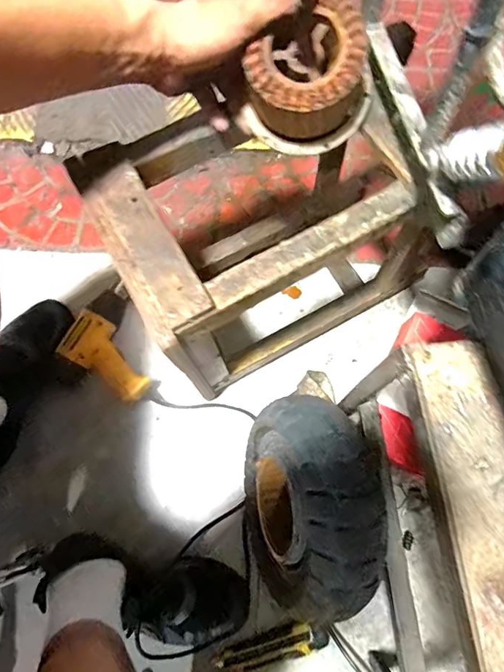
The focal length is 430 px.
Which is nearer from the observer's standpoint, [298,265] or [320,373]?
[298,265]

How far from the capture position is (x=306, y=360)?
0.702 m

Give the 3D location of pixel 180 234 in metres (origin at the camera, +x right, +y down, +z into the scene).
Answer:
(-0.131, -0.185, 0.784)

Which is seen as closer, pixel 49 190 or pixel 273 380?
pixel 273 380

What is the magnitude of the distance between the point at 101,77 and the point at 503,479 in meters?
0.428

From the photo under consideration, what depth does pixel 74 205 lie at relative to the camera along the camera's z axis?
0.805 metres

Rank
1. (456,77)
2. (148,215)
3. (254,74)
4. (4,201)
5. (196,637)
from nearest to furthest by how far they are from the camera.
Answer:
(456,77)
(254,74)
(148,215)
(196,637)
(4,201)

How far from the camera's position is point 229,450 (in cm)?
72.0

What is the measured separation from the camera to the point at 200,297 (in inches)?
14.93

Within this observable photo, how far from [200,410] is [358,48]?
547 mm

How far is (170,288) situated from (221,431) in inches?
15.73

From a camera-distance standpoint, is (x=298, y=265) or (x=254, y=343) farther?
(x=254, y=343)

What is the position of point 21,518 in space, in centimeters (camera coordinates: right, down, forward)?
(-34.9, 27.6, 65.1)

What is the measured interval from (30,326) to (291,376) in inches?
16.93

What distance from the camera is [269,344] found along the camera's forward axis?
65.2 centimetres

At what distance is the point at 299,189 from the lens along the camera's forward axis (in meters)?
0.826

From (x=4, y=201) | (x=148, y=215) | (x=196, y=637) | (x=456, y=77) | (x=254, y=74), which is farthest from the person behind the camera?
(x=4, y=201)

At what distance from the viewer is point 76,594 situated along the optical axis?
498 mm

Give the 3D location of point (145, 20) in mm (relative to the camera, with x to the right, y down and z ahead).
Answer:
(-81, -237, 325)

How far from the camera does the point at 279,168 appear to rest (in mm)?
846

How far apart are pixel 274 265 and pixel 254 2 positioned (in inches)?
8.22

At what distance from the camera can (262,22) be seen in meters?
0.348

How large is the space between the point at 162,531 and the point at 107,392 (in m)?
0.234
